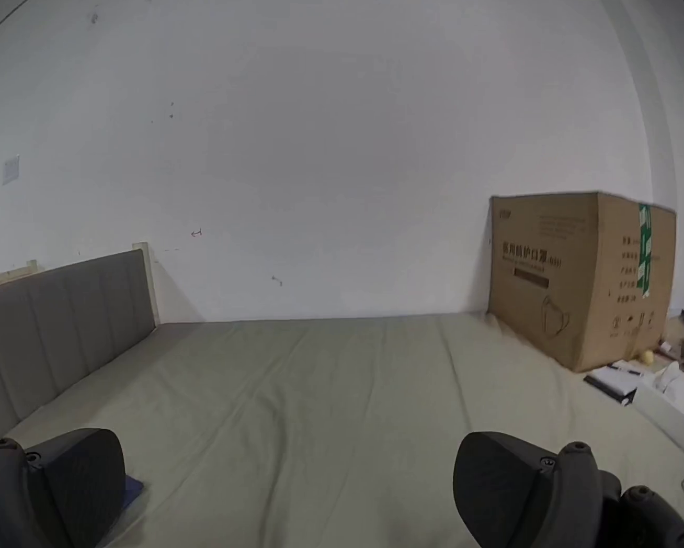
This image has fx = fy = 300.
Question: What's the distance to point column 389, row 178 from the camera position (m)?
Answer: Approx. 1.095 meters

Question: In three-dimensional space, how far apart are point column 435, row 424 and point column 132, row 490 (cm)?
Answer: Approx. 63.9 centimeters

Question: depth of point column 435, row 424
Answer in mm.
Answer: Approx. 591 millimeters

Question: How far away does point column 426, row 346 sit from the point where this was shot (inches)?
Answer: Approx. 38.8 inches

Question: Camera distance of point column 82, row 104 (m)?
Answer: Approx. 0.956 meters

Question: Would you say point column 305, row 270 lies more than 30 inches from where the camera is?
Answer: Yes

